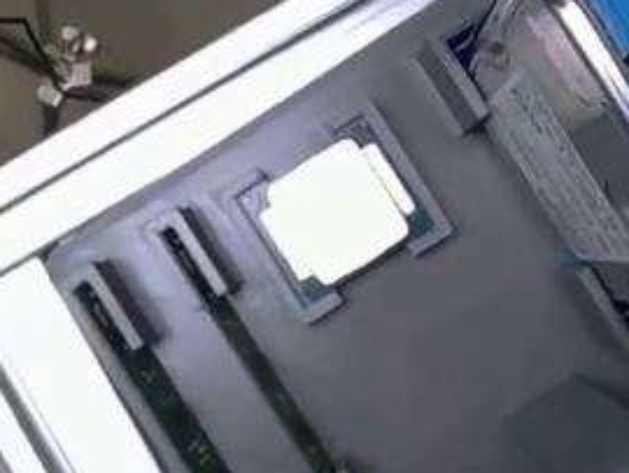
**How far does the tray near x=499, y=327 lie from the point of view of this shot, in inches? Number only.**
13

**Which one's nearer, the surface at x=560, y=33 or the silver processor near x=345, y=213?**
surface at x=560, y=33

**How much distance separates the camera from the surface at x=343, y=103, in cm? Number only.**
34

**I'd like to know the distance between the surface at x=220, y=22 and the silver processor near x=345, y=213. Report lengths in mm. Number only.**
938

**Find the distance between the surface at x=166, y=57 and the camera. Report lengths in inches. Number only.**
48

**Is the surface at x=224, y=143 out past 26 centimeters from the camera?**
yes

